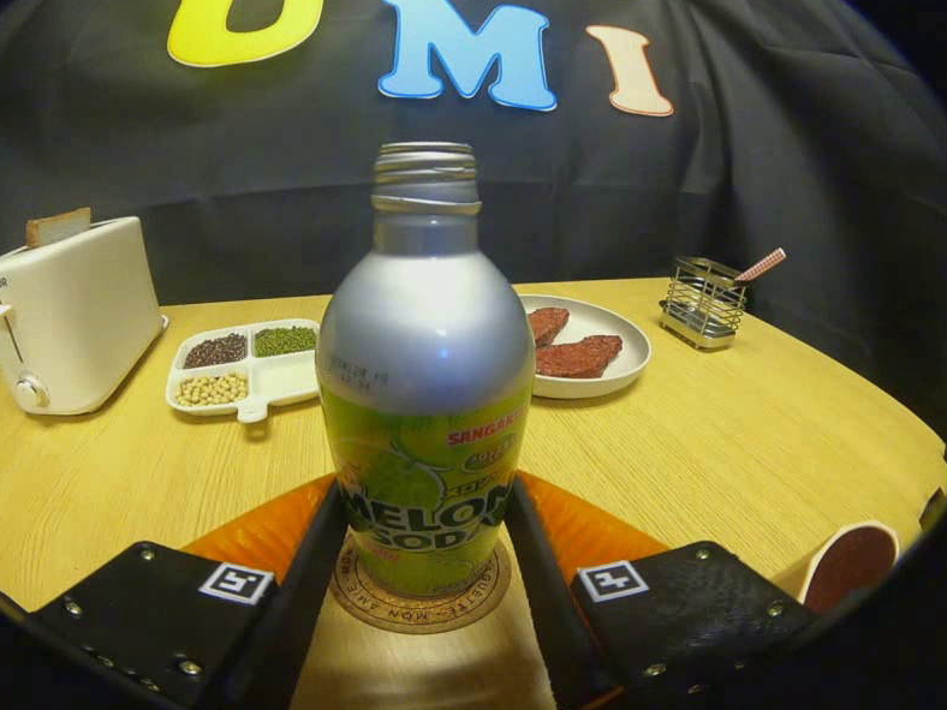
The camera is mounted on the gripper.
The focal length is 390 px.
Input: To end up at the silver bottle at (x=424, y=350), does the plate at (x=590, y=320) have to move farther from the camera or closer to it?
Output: Closer
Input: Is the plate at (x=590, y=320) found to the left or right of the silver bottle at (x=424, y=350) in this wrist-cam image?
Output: Right
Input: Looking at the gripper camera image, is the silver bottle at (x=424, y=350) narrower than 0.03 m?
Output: No
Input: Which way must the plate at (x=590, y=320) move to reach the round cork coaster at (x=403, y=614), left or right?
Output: Left
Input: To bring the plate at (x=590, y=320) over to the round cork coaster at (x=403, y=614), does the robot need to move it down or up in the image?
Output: Down
